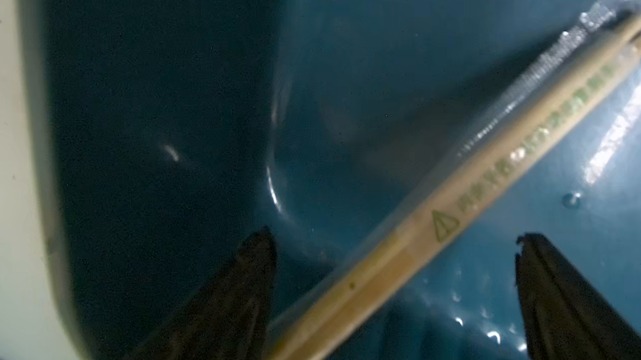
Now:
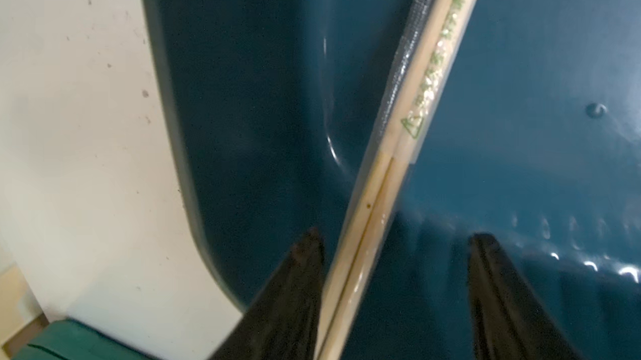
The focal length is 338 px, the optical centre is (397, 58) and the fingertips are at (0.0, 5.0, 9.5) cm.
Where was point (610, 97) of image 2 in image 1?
[588, 191]
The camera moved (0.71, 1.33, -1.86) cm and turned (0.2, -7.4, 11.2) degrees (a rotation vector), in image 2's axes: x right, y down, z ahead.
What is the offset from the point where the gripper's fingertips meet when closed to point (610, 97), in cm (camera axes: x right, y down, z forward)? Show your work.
In image 1: (588, 191)
Lens distortion: small
Without the rotation = (588, 191) rotated by (-0.2, 7.4, -11.2) degrees = (676, 157)
Parallax in x = 676 - 610 = 66 px
Pixels from centre = 676 - 397 = 279 px
Depth = (focal length × move right - pixels from centre × move ahead) / parallax = (338 × 0.71 - 279 × (-1.86)) / 66 = (239.98 - (-518.94)) / 66 = 758.92 / 66 = 11.5 cm
Right of the camera = (x - centre x) × depth / focal length = (610 - 397) × 11.5 / 338 = 7.2 cm
Down from the camera = (y - centre y) × depth / focal length = (97 - 58) × 11.5 / 338 = 1.3 cm
Offset = (right, down, depth) - fingertips = (7.2, 1.3, 11.5) - (0.0, 5.0, 9.5) = (7.2, -3.7, 2.0) cm
Between the fingers? no
